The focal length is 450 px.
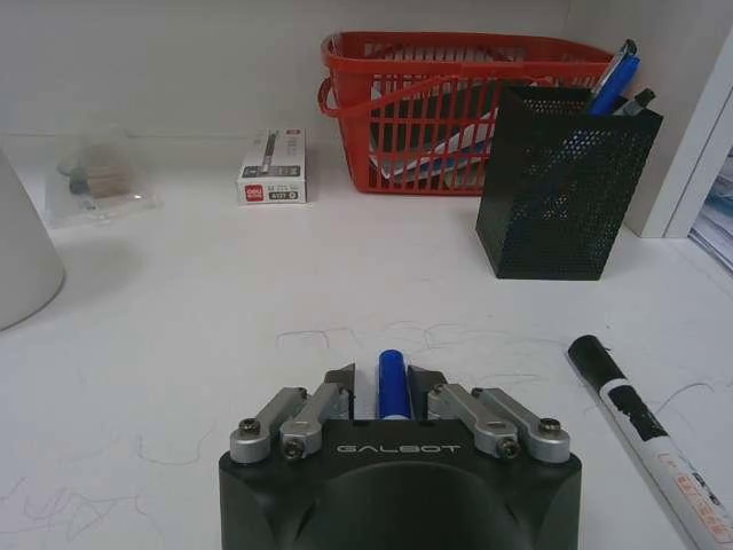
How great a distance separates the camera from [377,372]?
0.769ft

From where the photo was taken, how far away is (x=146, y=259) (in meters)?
0.32

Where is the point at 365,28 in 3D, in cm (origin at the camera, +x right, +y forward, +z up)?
(0.5, 47.7, 26.9)

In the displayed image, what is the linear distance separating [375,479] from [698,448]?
0.18 metres

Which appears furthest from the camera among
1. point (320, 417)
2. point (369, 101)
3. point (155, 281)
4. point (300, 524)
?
point (369, 101)

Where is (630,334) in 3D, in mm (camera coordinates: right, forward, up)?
(160, 264, -33)

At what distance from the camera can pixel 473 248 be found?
33.9 cm

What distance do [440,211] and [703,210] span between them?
212 mm

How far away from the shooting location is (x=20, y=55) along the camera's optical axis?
48.6cm

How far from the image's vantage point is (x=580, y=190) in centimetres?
27.5

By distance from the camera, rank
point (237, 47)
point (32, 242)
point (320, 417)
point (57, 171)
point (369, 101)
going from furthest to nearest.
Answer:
1. point (237, 47)
2. point (57, 171)
3. point (369, 101)
4. point (32, 242)
5. point (320, 417)

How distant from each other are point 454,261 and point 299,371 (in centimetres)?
14.7

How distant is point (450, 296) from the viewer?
0.951 feet

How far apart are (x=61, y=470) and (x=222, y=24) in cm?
45.4

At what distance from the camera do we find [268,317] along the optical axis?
0.27m

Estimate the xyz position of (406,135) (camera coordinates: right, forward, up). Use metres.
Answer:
(0.037, 0.370, 0.118)

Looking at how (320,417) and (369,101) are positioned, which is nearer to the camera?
(320,417)

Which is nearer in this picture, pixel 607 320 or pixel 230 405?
pixel 230 405

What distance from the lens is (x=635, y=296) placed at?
0.964 ft

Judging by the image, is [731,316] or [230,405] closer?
[230,405]

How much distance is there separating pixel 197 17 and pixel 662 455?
21.23 inches

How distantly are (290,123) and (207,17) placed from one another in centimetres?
13.5

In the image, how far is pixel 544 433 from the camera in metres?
0.12
